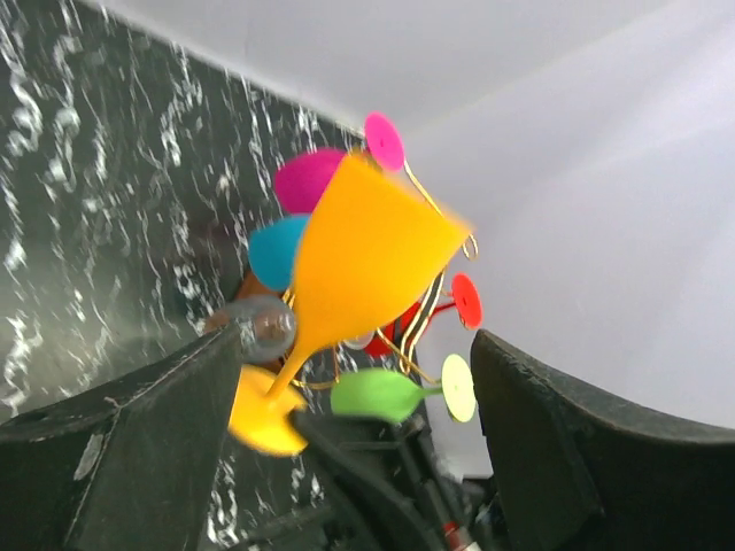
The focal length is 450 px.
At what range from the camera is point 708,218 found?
0.709 metres

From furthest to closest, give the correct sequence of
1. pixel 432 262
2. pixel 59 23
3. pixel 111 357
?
1. pixel 59 23
2. pixel 111 357
3. pixel 432 262

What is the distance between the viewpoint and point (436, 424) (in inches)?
38.05

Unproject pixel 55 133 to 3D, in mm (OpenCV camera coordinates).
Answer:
(-345, -165, 506)

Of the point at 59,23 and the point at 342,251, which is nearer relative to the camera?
the point at 342,251

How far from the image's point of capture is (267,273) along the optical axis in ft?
1.756

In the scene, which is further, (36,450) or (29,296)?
(29,296)

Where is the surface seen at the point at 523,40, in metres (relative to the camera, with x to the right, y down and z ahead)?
(0.310, -0.450, 0.844)

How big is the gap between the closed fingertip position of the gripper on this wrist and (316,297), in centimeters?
9.8

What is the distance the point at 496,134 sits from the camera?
947 mm

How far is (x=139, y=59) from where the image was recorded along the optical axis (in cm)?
62.0

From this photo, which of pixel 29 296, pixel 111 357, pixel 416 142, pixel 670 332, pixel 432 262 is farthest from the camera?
pixel 416 142

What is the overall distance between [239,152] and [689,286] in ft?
2.481

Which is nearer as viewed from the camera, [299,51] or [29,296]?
[29,296]

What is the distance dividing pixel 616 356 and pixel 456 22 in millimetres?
640

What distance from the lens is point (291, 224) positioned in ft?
1.711

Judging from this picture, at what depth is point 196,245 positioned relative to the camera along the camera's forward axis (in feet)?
2.018

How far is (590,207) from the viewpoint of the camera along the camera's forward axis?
0.821 metres

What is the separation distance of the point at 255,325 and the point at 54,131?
332 mm

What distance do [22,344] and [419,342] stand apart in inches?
28.95

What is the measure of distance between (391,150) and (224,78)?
0.365 meters

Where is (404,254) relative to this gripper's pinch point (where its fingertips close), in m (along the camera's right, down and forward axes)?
(0.024, -0.031, 0.077)

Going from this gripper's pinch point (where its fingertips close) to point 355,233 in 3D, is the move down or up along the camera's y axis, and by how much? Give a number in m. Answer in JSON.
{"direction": "up", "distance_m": 0.041}

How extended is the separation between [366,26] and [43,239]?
0.580 m

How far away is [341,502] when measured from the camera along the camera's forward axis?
283 millimetres

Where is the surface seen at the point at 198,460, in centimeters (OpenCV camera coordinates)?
(-3.9, 4.4, 10.9)

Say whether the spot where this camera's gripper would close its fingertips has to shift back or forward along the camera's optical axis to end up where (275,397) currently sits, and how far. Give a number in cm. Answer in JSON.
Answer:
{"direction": "forward", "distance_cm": 14.1}
